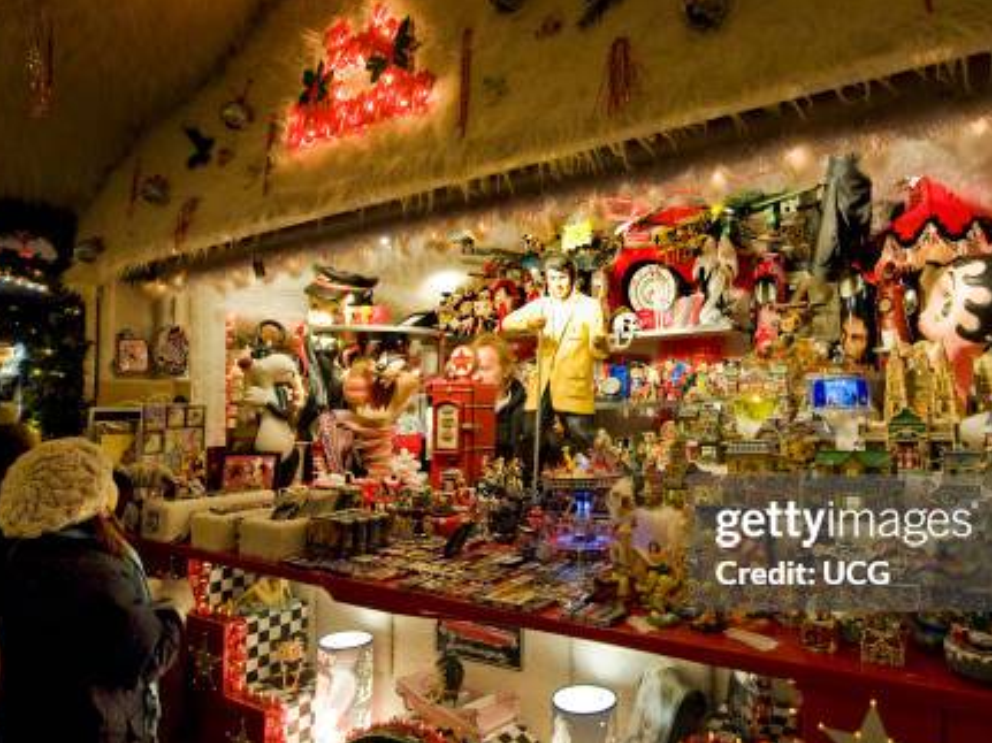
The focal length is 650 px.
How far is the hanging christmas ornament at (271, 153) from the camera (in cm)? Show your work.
Endpoints: (274, 120), (263, 196)
Real size ≈ 32.9 cm
Apparent size = √((274 - 263)² + (196 - 120)²) = 77 px
Depth = focal length × real size / apparent size = 650 × 32.9 / 77 = 277.7 cm
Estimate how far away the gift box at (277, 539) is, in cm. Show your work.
Endpoints: (237, 538), (305, 540)
Real size ≈ 22.6 cm
Apparent size = √((305 - 237)² + (540 - 538)²) = 68 px
Depth = focal length × real size / apparent size = 650 × 22.6 / 68 = 216.0 cm
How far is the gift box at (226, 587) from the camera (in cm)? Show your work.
Endpoints: (189, 578), (256, 578)
Real size ≈ 25.6 cm
Apparent size = 256 - 189 = 67 px
Depth = focal length × real size / apparent size = 650 × 25.6 / 67 = 248.4 cm
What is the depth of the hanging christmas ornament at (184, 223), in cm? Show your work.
Endpoints: (192, 196), (174, 250)
Real size ≈ 27.0 cm
Apparent size = √((192 - 174)² + (250 - 196)²) = 57 px
Depth = focal length × real size / apparent size = 650 × 27.0 / 57 = 307.9 cm
